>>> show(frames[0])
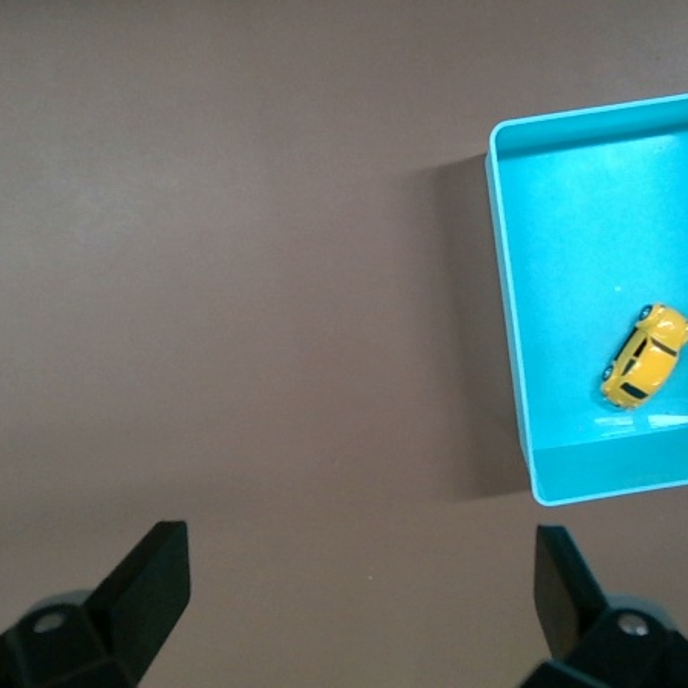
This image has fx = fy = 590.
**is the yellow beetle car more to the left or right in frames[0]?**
right

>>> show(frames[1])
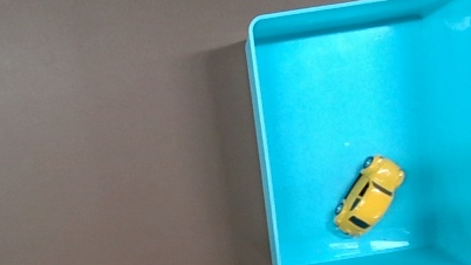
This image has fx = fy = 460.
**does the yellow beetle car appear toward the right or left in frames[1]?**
right

